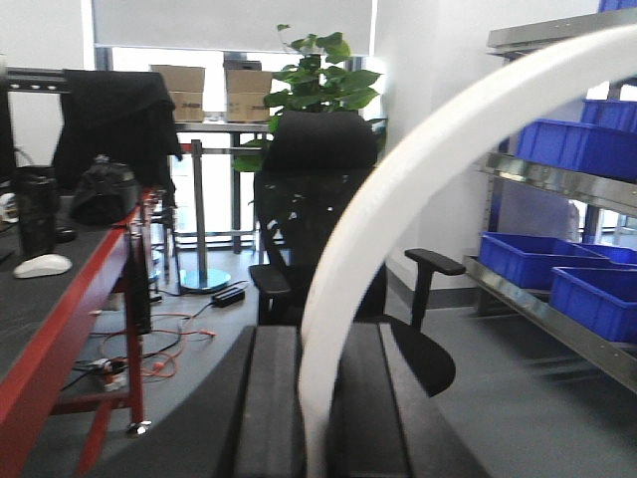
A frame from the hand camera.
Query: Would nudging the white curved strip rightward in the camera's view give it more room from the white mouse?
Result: Yes.
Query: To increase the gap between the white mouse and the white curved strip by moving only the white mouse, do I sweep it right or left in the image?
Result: Left.
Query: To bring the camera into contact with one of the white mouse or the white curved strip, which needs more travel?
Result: The white mouse.
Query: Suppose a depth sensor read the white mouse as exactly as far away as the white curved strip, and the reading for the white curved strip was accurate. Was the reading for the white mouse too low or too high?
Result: Too low.
